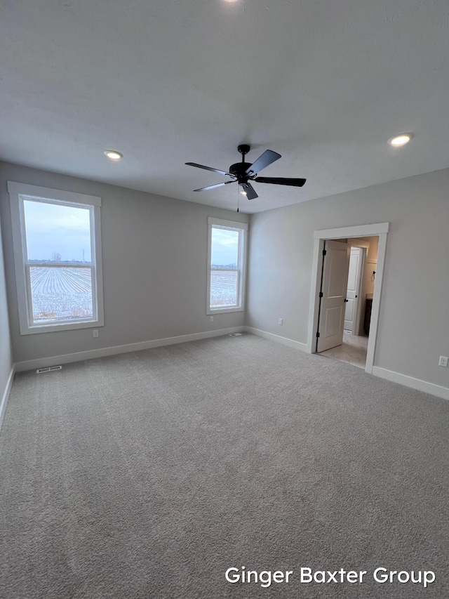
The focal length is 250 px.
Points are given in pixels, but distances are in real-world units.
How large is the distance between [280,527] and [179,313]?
3.71 m

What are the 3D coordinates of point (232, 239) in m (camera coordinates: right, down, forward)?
(0.18, -1.33, 5.48)

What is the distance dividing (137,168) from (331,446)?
368 centimetres

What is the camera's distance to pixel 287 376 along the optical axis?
3441 millimetres

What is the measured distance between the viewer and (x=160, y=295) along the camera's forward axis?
4512 millimetres

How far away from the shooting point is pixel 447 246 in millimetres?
2889

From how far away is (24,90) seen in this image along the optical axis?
1.79 m

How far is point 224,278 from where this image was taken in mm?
5438

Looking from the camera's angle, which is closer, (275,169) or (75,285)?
(275,169)

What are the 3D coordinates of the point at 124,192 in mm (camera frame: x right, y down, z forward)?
(-1588, -1694, 3949)

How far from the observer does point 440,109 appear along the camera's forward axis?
5.99 feet

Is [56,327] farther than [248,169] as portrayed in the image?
Yes

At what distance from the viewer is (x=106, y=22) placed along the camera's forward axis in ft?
4.18

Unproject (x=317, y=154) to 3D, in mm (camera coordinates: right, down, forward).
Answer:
(977, -1519, 2613)

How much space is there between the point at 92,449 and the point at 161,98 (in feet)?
9.10

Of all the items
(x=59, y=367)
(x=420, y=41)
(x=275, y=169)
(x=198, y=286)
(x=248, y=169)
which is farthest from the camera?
(x=198, y=286)

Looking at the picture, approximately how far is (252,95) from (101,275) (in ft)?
10.4

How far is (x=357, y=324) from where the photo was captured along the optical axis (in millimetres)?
5750

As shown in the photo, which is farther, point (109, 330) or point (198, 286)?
point (198, 286)

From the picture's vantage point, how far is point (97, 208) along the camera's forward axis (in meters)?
3.72

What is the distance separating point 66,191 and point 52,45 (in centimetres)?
238

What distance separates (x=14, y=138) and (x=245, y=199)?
3058 mm

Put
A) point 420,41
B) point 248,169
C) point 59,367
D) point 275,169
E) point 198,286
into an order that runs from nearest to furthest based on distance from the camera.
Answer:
point 420,41
point 248,169
point 275,169
point 59,367
point 198,286
